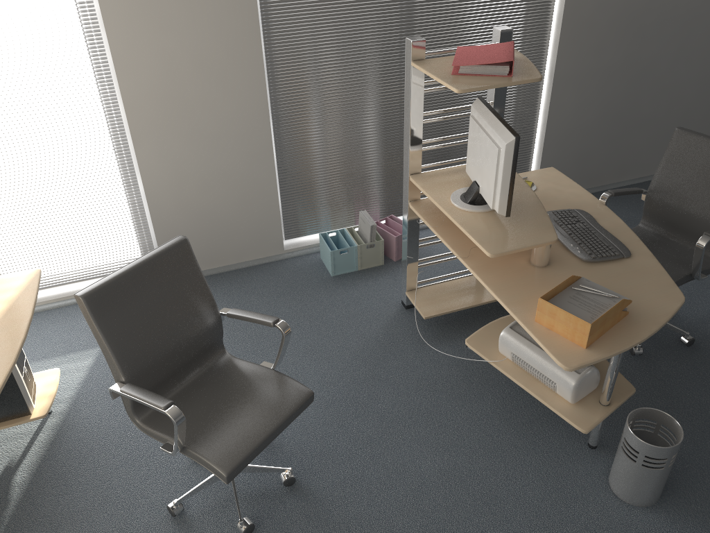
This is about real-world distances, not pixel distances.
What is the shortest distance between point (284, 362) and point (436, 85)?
2.06 meters

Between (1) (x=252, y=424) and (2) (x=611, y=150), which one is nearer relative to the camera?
(1) (x=252, y=424)

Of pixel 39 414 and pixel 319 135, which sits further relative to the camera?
pixel 319 135

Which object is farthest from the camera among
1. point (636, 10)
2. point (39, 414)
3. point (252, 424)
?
point (636, 10)

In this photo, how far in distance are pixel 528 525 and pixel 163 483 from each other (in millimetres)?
1573

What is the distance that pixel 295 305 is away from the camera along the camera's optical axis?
3.78 meters

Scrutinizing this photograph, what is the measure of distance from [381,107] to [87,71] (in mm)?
1752

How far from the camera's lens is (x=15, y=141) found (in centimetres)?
334

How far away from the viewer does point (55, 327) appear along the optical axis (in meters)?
3.67

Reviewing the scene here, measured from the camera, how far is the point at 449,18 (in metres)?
3.83

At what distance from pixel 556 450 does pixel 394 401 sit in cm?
79

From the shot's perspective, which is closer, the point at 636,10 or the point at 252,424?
the point at 252,424

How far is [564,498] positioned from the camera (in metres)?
2.60

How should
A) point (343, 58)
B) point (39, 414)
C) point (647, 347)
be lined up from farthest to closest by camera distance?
point (343, 58), point (647, 347), point (39, 414)

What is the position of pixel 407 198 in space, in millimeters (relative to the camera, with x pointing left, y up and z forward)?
(-281, 363, 3304)

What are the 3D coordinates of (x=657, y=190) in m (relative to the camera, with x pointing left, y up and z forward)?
(-1.63, 0.41, 3.32)

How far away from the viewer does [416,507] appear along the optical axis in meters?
2.58

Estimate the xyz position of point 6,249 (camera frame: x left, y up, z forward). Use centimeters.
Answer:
(206, 10, 363)

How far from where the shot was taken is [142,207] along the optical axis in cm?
378

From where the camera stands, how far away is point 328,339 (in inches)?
138

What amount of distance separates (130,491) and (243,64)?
229 cm

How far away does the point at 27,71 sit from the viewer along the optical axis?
3180mm

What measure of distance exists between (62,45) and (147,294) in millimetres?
1697
